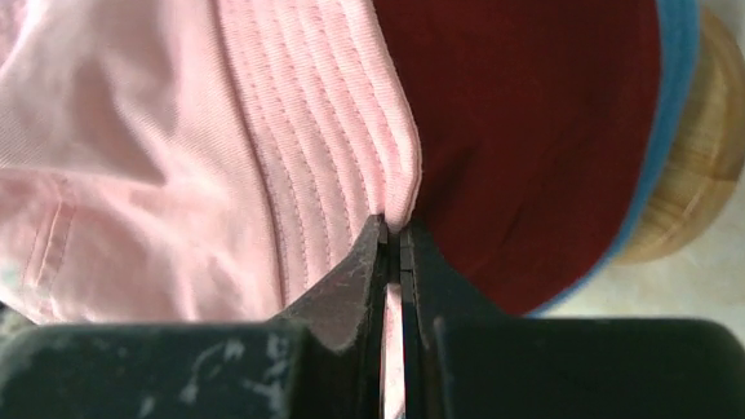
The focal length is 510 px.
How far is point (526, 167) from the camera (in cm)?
18.0
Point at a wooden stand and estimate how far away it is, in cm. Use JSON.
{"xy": [710, 149], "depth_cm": 22.1}
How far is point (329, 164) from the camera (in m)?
0.153
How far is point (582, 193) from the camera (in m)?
0.185
